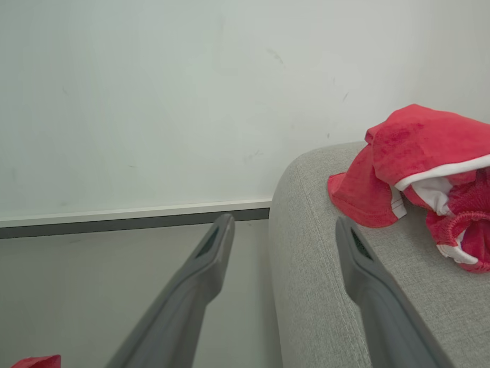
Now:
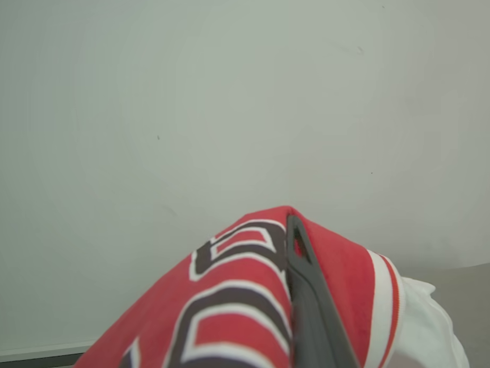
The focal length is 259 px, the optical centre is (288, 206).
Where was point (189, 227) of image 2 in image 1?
[280, 78]
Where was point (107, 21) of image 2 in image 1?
out of view
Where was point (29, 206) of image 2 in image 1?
[121, 51]
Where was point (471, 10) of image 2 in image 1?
out of view
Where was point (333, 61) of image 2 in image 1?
out of view
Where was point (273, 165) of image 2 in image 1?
out of view
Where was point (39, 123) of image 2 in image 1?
out of view
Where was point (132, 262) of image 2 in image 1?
[224, 120]
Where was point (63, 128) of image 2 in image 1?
out of view
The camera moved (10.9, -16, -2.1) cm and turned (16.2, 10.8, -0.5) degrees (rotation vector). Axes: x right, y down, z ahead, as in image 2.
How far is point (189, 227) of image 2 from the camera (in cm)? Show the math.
In image 1: (280, 78)
Lens distortion: small
With the camera's turn undone = (280, 78) rotated by (-16.2, -10.8, 0.5) degrees = (234, 158)
Parallax in y = 158 - 227 = -69 px
Pixels from centre = 158 - 206 = -48 px
Depth = (focal length * move down - pixels from centre * move ahead) / parallax = (259 * (-16) - (-48) * (-2.1)) / (-69) = (-4144 - 100.8) / (-69) = -4244.8 / (-69) = 61.5 cm
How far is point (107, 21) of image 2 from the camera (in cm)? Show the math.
In image 1: out of view, so can't triangulate
Depth by eye ≈ 42.6 cm
